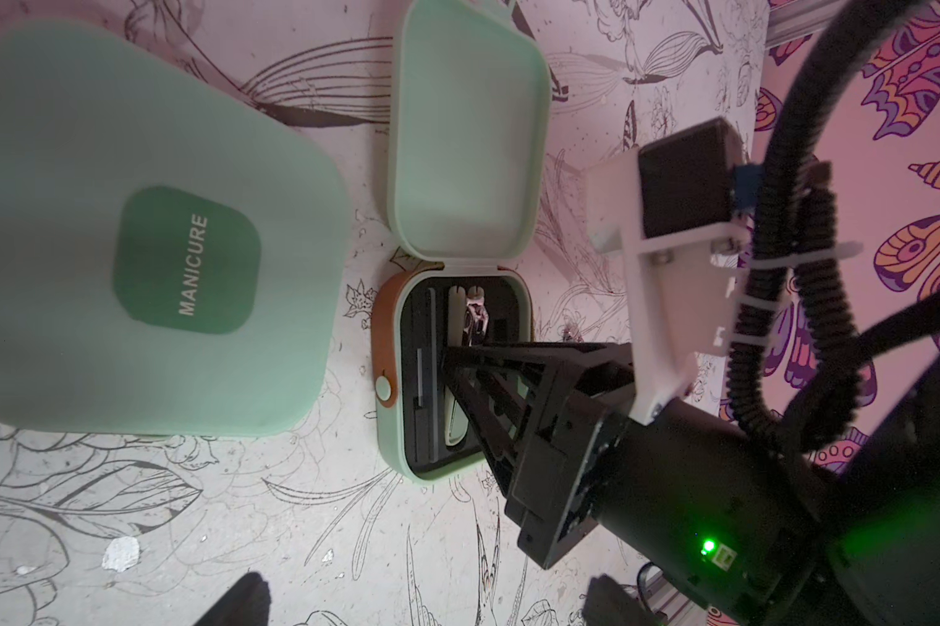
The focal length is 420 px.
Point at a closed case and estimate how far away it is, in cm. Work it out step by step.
Pixel: (133, 242)
Edge pixels: (110, 432), (174, 67)
Size in the image = √((174 - 110)² + (432 - 67)²) = 371 px
Actual size ≈ 10.5 cm
Depth = focal length · actual size / size in the image = 420 · 10.5 / 371 = 11.9 cm
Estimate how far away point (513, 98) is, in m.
0.260
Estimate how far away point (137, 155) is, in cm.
12.3
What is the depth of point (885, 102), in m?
0.515
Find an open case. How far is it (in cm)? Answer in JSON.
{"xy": [389, 449], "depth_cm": 21.1}
